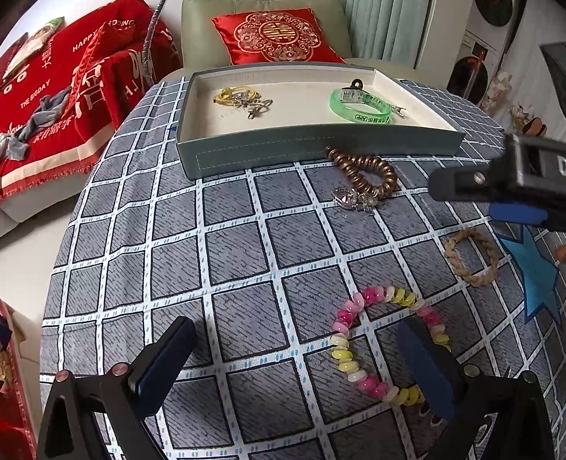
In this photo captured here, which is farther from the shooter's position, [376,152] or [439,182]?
[376,152]

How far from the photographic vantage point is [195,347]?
106 mm

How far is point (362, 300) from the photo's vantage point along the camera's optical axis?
0.117 metres

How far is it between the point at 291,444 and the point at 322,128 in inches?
7.77

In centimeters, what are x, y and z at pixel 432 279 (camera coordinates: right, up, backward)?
(9.5, -3.0, -12.9)

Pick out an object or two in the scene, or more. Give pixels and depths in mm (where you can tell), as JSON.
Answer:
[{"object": "worktop", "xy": [230, 263], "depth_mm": 135}, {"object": "pink-and-yellow spiral hair tie", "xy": [354, 357]}, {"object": "shallow grey-green tray", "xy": [315, 147], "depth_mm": 182}]

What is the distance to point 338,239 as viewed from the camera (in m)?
0.146

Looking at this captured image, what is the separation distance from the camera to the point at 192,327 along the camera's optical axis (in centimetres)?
10.5

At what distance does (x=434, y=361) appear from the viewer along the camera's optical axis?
2.57 inches

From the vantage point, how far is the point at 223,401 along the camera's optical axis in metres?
0.090

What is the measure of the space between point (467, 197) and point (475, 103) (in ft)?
6.919

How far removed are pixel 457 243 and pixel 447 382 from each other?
0.129 m

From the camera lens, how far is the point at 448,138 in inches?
7.83

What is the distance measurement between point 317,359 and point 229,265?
71 millimetres

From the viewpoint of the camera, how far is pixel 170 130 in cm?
23.2

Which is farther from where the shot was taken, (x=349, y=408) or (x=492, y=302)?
(x=492, y=302)

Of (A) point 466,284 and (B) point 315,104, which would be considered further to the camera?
(B) point 315,104

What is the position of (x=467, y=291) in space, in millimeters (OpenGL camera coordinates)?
(124, -39, -123)
